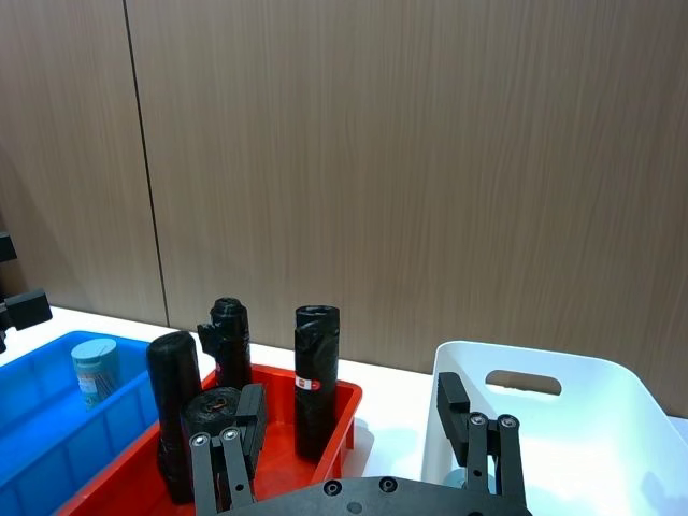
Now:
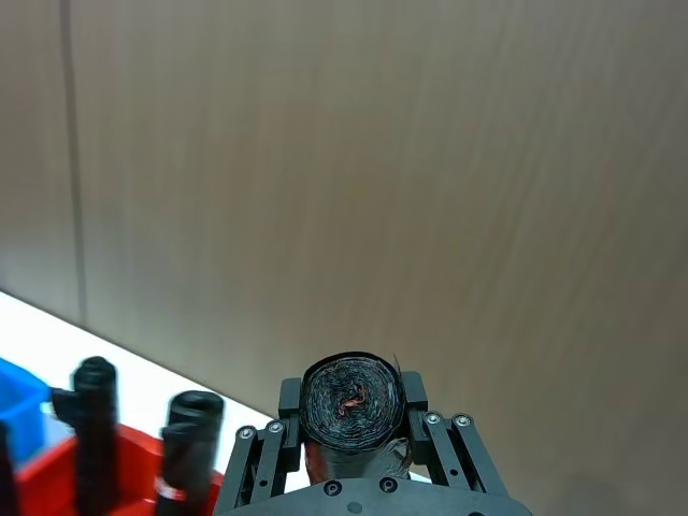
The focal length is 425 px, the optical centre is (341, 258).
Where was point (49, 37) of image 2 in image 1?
[123, 80]
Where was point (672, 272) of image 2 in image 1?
[655, 143]
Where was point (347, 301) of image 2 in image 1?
[404, 236]
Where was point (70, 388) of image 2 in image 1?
[209, 323]
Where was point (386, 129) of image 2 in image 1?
[413, 88]
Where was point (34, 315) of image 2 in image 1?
[125, 325]
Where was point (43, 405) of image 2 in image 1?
hidden
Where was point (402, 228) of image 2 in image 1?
[439, 163]
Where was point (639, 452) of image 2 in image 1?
[666, 298]
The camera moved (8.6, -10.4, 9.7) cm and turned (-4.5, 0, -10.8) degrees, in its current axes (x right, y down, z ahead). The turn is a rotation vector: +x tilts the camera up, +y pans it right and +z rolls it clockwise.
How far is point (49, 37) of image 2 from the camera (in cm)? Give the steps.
Match in image 1: (123, 80)
Lens distortion: small
Corrected for the turn = (123, 80) rotated by (4.5, 0, 10.8) degrees = (156, 0)
Shift in x = 156 - 49 = 107 px
Pixels from centre = 156 - 341 = -185 px
Depth = (focal length · move right - pixels from centre · move ahead) / shift = (425 · 8.6 - (-185) · 9.7) / 107 = (3655 - (-1794.5)) / 107 = 5449.5 / 107 = 50.9 cm
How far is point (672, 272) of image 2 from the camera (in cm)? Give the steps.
Match in image 1: (655, 143)
Lens distortion: small
Corrected for the turn = (655, 143) rotated by (4.5, 0, 10.8) degrees = (680, 169)
Shift in y = 169 - 272 = -103 px
Pixels from centre = 169 - 258 = -89 px
Depth = (focal length · move down - pixels from centre · move ahead) / shift = (425 · (-10.4) - (-89) · 9.7) / (-103) = (-4420 - (-863.3)) / (-103) = -3556.7 / (-103) = 34.5 cm
